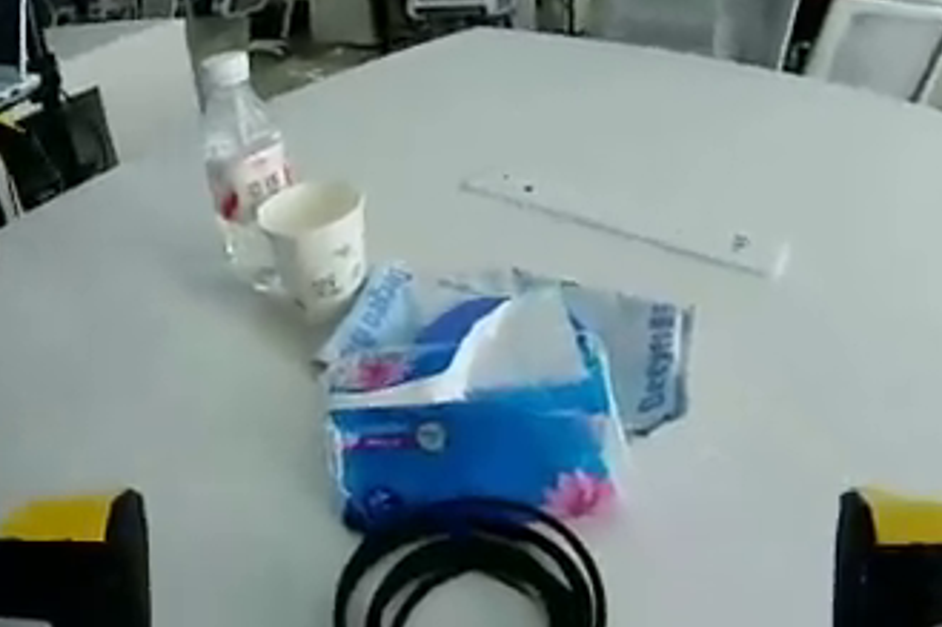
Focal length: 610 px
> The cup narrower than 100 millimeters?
yep
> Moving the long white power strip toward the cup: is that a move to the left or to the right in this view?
left
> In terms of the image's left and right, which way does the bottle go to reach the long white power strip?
right
